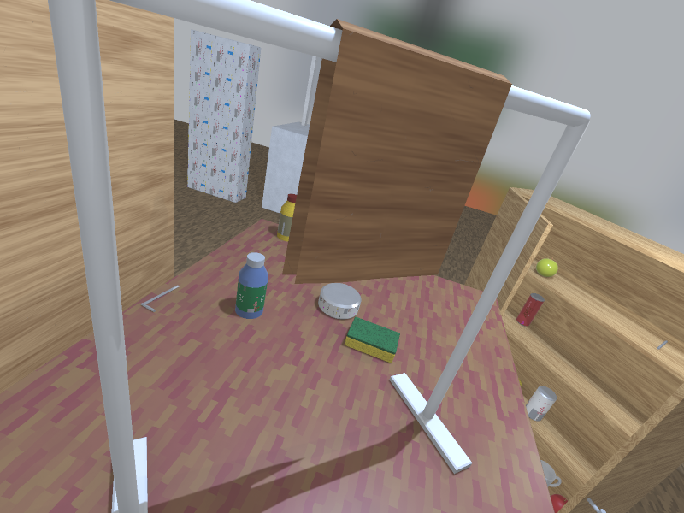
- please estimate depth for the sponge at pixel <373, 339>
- about 61.4 cm
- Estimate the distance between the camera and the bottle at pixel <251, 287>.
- about 59.7 cm
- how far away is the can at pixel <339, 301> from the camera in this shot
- about 68.0 cm
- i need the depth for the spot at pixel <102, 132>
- about 16.8 cm
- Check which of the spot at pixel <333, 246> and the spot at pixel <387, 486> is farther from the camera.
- the spot at pixel <387, 486>
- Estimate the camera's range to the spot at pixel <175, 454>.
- about 40.1 cm
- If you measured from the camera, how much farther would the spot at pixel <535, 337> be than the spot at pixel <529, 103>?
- about 108.1 cm
